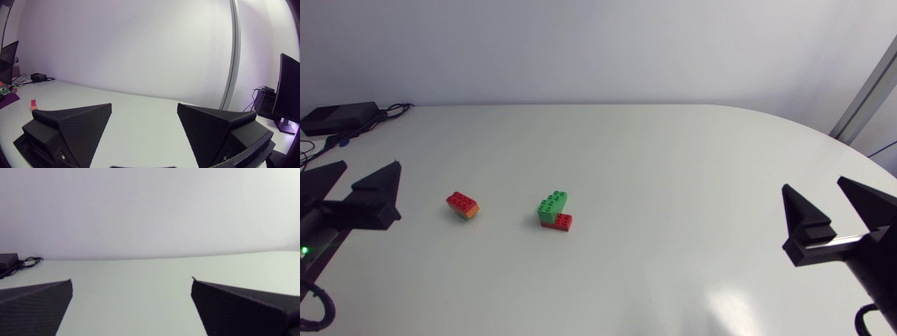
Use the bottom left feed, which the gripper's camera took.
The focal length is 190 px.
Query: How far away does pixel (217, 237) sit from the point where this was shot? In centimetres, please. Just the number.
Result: 81.7
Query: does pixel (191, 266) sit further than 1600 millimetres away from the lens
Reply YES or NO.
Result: NO
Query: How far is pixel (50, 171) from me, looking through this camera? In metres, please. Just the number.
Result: 0.645
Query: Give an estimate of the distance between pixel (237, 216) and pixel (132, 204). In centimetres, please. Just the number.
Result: 46.6
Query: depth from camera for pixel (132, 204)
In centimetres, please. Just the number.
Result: 73.3
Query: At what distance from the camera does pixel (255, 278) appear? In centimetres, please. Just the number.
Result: 62.0
